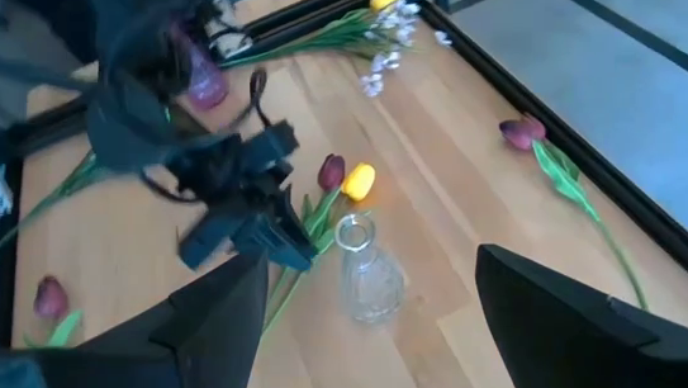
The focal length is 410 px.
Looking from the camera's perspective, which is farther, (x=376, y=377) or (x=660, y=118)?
(x=660, y=118)

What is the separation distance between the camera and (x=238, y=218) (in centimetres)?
32.3

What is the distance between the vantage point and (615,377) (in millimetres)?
62

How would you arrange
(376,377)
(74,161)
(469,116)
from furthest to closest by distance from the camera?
(74,161) > (469,116) > (376,377)

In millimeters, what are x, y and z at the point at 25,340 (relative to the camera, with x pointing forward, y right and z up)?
(490, -395, -182)

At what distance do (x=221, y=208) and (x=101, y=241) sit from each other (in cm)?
33.4

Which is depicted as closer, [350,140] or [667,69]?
[350,140]

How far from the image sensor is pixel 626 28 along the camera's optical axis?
176.8 centimetres

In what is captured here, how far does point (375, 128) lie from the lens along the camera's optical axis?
0.582 metres

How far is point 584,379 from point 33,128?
0.882 meters

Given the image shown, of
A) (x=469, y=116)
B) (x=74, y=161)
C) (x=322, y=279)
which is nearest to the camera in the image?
(x=322, y=279)

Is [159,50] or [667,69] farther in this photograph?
[667,69]

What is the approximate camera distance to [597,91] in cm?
161.2

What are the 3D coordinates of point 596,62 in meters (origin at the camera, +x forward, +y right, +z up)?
(1.690, 1.022, 0.532)

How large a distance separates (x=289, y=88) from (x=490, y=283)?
0.608 meters

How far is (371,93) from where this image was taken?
2.032 ft

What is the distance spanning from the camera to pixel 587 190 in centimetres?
47.8

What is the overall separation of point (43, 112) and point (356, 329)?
2.274 feet

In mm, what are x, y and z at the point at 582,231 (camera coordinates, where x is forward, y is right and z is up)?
(455, 260, -41)

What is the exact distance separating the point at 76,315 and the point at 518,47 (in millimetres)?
1881

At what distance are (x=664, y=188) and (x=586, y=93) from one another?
1.514 ft

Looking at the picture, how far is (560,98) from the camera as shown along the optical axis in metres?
1.623

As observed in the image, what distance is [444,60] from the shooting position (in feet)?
2.071
